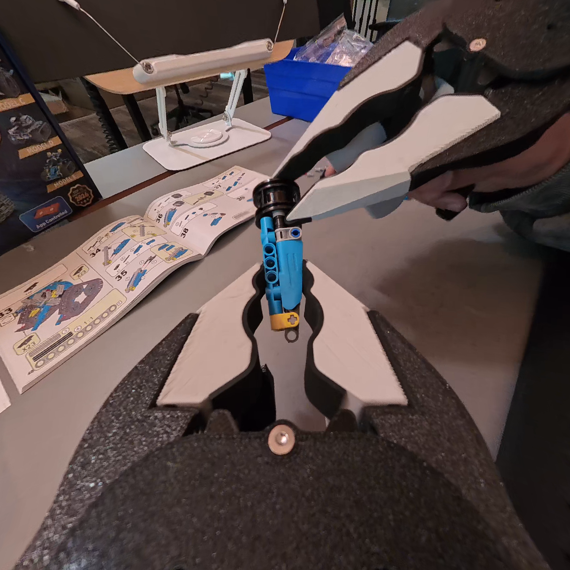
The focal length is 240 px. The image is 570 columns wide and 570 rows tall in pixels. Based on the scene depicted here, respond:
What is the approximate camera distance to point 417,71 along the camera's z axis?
0.117 m

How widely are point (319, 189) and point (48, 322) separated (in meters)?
0.274

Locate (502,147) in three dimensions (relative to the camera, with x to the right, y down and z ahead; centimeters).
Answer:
(9.0, -5.7, 9.9)

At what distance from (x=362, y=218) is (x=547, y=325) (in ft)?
0.654

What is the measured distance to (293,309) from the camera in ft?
0.413

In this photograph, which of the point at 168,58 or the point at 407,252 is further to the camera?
the point at 168,58

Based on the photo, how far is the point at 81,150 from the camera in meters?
2.213

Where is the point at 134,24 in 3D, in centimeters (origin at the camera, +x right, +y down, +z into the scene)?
(-18.1, -31.4, 28.8)

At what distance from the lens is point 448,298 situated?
8.84 inches

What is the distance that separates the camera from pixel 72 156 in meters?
0.312

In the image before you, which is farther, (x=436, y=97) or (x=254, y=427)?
(x=254, y=427)

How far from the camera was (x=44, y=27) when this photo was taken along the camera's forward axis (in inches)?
9.99

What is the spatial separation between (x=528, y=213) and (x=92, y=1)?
1.638ft

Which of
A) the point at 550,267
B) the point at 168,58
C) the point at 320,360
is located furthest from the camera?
the point at 168,58

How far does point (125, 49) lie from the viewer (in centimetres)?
27.9

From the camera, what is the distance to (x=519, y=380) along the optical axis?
6.78 inches

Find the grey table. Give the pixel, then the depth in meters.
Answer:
[401, 293], 0.231 meters

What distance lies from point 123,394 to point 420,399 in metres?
0.079

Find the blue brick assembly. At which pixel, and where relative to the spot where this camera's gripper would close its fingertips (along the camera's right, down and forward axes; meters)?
(282, 271), offset (-0.002, 0.007, -0.025)
